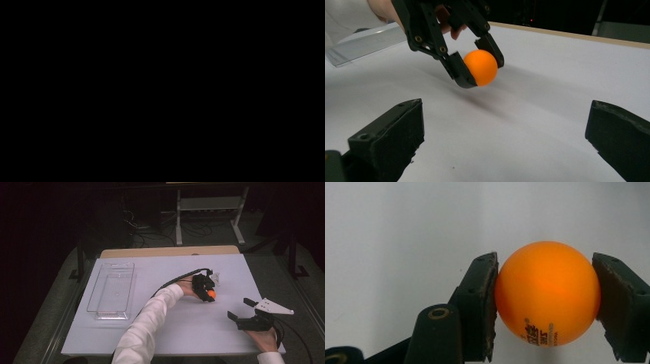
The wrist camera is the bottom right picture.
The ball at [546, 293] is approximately 0.034 meters in width.
